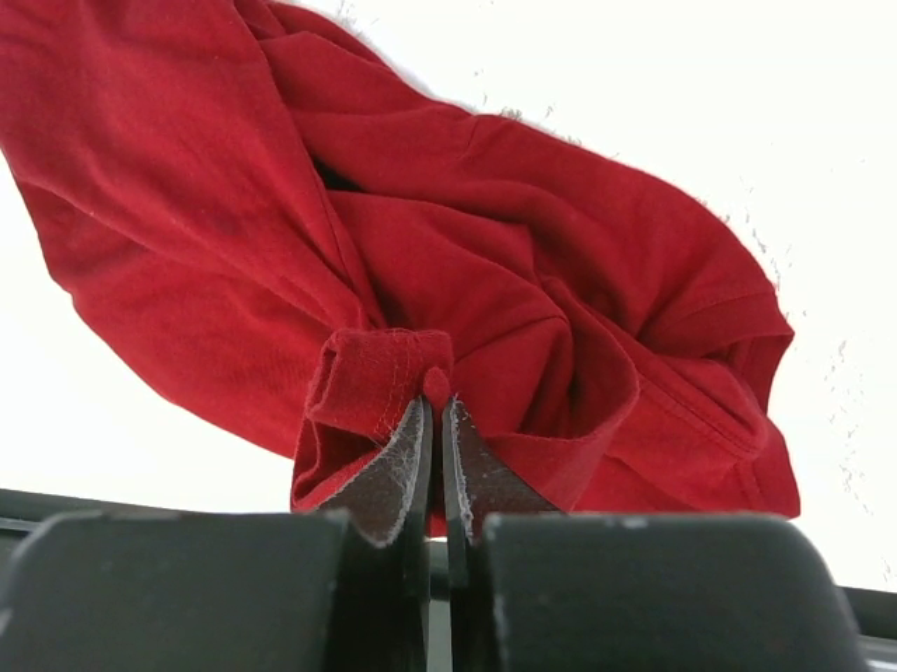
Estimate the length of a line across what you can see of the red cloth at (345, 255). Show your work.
Physical span ~ 37.0 cm
Edge pixels: (44, 251), (753, 261)
Apparent span = sqrt((753 - 44)**2 + (261 - 251)**2) = 709 px
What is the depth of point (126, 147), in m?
0.264
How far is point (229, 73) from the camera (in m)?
0.248
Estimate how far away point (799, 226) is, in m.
0.248
